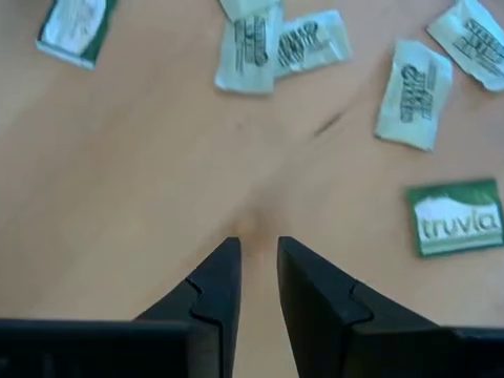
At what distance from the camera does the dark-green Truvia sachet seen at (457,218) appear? About 19.1 centimetres.
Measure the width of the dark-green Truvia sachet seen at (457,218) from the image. About 5.1 centimetres.
